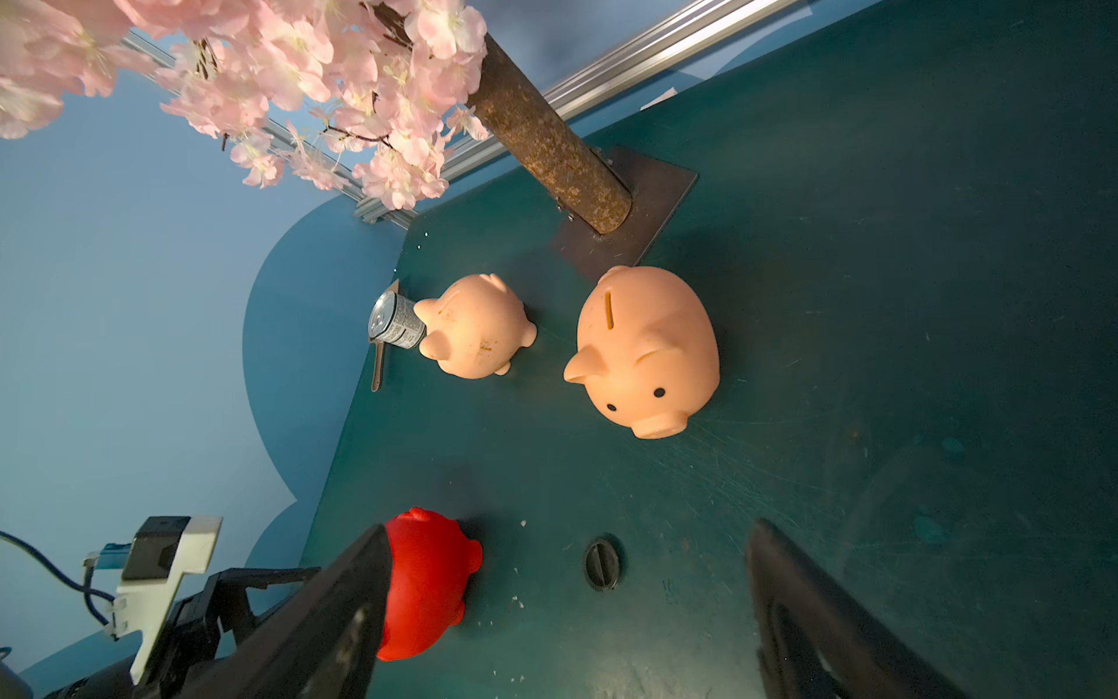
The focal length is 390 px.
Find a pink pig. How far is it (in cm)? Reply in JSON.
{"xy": [646, 360], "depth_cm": 25.1}
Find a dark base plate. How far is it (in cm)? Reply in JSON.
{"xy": [658, 183], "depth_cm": 42.7}
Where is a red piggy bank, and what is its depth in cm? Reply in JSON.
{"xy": [437, 559], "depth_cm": 36.4}
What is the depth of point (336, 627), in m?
0.077
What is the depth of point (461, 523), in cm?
44.7
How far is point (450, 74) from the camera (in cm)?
27.0
